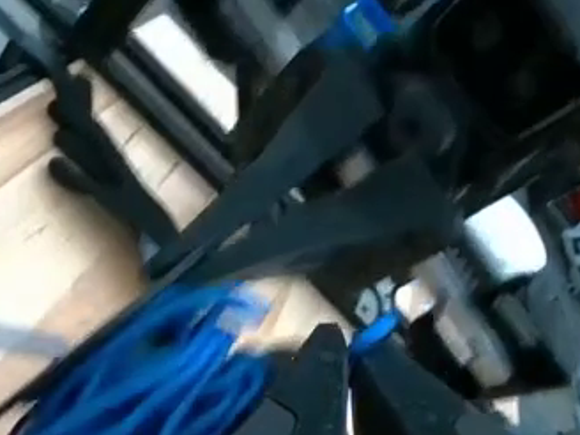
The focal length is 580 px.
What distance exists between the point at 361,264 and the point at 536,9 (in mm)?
79

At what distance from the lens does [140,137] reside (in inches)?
22.46

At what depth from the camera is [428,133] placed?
0.167 m

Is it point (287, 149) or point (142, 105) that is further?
point (142, 105)

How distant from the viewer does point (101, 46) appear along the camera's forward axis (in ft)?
1.831

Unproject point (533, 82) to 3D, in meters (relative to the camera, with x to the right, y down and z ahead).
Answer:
(0.064, -0.036, 0.153)

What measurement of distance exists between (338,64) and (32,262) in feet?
1.110

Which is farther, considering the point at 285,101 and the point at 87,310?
the point at 87,310

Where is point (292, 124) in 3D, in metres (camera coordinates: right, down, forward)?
(0.001, -0.024, 0.152)

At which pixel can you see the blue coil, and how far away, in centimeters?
[151,382], 9.6 centimeters

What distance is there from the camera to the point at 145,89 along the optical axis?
0.591 metres

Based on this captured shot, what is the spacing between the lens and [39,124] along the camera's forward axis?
0.490 m

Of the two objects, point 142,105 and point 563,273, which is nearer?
point 142,105

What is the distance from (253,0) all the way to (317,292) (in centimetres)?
48.4

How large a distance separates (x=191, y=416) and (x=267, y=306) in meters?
0.476

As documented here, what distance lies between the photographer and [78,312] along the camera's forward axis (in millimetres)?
423

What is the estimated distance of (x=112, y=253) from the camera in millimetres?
473

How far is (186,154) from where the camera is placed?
1.962 feet
